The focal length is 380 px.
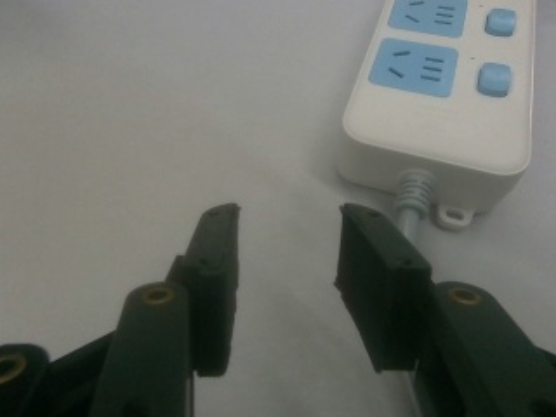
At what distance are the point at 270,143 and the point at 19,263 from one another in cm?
12.4

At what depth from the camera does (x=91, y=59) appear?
226mm

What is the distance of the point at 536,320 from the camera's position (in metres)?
0.140

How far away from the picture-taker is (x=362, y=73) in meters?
0.168

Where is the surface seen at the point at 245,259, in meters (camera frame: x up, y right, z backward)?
(-0.021, -0.013, -0.154)

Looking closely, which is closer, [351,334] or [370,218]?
[370,218]

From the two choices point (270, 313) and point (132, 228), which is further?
point (132, 228)

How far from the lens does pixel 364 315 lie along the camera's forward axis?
0.084 metres

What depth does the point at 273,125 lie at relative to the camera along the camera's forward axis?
19.3 cm

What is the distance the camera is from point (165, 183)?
175 millimetres

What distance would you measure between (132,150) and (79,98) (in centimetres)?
5.7

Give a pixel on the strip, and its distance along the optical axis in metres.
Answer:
[445,96], 0.159 metres

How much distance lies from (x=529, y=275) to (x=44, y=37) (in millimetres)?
300

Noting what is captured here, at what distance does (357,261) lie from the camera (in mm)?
87

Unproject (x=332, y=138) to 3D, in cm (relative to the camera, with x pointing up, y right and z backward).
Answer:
(3.4, 2.7, -18.7)

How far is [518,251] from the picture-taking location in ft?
0.505

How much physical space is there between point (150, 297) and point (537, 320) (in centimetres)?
13.8

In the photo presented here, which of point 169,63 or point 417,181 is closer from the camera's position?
point 417,181
